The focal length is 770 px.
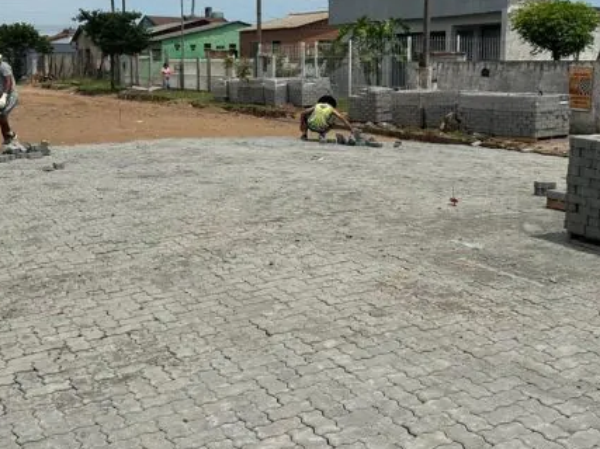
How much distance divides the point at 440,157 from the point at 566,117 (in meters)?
4.50

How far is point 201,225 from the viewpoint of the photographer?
7895 mm

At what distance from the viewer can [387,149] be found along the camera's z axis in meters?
14.9

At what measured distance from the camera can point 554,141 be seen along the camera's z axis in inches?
636

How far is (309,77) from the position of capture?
86.8 ft

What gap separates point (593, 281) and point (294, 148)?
31.2 ft

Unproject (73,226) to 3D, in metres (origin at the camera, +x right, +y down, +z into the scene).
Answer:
(-2.32, 0.02, 7.94)

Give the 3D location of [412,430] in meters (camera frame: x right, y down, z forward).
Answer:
(0.51, 0.94, 3.63)

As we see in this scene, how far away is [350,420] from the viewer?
3737 millimetres

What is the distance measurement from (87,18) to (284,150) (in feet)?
96.4

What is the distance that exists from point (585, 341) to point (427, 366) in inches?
42.6

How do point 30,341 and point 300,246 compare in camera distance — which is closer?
point 30,341

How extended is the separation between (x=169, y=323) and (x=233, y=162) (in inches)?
312

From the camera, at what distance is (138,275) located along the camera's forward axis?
617 centimetres

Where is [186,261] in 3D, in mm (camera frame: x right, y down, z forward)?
(-961, 309, 6562)

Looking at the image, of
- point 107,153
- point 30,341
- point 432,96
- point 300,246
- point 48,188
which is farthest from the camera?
point 432,96

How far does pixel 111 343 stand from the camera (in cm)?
478

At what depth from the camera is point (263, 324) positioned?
504cm

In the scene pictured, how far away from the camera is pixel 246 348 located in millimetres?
4647

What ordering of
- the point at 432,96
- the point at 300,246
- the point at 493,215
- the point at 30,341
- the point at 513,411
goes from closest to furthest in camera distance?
the point at 513,411 < the point at 30,341 < the point at 300,246 < the point at 493,215 < the point at 432,96

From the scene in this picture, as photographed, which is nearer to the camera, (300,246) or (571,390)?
(571,390)

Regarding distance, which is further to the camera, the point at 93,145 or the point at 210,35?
the point at 210,35

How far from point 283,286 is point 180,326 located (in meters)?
1.03
